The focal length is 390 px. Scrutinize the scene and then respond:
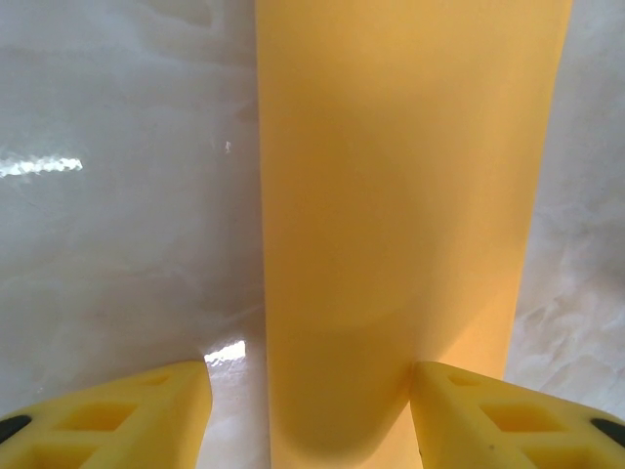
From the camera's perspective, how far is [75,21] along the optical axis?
0.208 ft

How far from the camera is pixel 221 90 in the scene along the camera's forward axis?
7.5 cm

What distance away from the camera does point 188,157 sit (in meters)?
0.076

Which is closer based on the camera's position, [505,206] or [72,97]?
[72,97]

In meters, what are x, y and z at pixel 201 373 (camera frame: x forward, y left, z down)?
(0.087, 0.024, 0.031)

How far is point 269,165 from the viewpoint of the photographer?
0.081 meters

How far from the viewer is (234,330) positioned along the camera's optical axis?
91 millimetres

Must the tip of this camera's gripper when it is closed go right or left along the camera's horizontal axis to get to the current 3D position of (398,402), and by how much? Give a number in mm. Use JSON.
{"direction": "right", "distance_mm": 25}

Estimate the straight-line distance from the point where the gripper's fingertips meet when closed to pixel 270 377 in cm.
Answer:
1.1

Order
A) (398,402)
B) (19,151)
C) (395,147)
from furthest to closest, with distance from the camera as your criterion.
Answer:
(398,402)
(395,147)
(19,151)

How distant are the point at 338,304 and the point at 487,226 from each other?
0.166 ft

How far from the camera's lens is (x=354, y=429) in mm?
104

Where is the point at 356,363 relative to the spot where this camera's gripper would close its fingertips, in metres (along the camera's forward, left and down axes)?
(0.004, -0.012, -0.002)

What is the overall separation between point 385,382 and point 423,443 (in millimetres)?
21

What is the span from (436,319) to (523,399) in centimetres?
3.8

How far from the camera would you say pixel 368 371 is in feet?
0.329

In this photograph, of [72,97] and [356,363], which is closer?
[72,97]

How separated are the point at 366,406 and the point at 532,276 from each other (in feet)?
0.226

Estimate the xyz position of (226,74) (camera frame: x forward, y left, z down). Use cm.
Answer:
(7.4, 1.6, -3.2)

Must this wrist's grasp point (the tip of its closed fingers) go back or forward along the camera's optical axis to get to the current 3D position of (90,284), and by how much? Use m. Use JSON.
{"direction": "back", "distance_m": 0.017}

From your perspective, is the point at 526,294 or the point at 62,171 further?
the point at 526,294

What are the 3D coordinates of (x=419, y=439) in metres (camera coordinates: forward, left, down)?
(0.087, -0.026, 0.046)

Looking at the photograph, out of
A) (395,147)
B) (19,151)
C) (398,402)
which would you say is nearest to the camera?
(19,151)

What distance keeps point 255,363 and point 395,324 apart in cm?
3.7

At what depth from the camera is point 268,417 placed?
0.102 meters

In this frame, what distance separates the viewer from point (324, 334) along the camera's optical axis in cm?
9.2

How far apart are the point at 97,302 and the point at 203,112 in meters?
0.044
